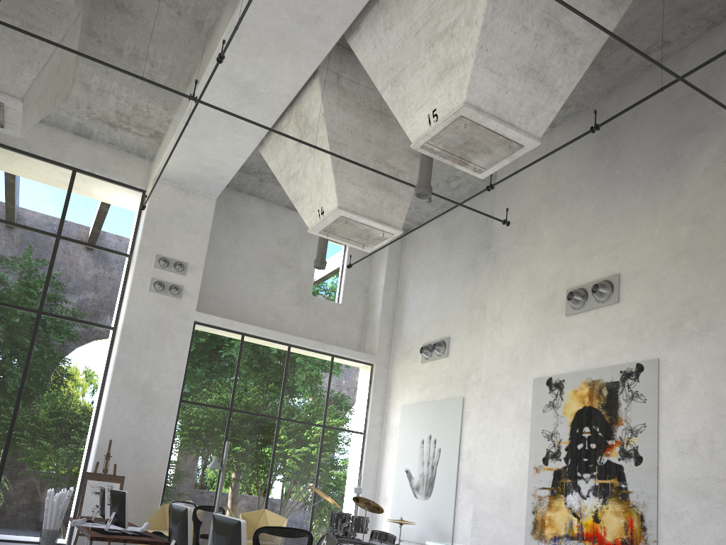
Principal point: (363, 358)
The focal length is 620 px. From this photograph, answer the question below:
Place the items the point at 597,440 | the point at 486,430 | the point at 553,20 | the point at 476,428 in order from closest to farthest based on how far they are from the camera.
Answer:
the point at 553,20 < the point at 597,440 < the point at 486,430 < the point at 476,428

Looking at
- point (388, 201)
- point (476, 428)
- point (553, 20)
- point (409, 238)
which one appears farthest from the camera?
point (409, 238)

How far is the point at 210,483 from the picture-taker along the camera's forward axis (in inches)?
2303

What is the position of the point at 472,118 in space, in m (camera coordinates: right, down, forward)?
(1.27, -2.78, 7.21)

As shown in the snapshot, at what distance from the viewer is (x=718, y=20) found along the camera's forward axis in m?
8.69

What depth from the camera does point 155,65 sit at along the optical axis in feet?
36.2

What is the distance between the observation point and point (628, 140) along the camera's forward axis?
9.80 m

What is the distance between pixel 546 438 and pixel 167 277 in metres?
8.43

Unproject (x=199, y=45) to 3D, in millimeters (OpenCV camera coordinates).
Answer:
(-2725, -5234, 10386)

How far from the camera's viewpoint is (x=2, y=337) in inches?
1037

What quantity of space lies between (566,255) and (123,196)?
23884 mm

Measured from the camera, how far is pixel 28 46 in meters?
7.88

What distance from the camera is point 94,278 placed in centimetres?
3126

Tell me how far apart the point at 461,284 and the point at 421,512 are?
503 centimetres

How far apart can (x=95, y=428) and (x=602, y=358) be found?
9938 mm

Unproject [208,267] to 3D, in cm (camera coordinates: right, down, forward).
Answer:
(-362, -214, 1463)

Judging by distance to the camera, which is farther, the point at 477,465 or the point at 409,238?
the point at 409,238

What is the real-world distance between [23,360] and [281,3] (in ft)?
69.7

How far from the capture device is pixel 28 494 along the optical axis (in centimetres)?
2633

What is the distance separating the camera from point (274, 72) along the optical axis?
9.70 metres

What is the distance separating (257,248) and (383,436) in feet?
18.2

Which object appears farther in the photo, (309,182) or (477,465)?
(477,465)

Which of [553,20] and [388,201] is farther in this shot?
[388,201]
